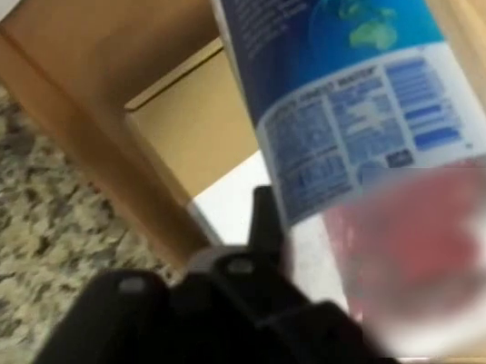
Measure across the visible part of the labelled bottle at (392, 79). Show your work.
True span ≈ 5.6 cm
Opposite edges: (261, 150), (471, 37)
Apparent span = √((471 - 261)² + (150 - 37)²) = 238 px
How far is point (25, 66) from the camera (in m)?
0.35
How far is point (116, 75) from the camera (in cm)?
35.5
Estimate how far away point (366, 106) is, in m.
0.14
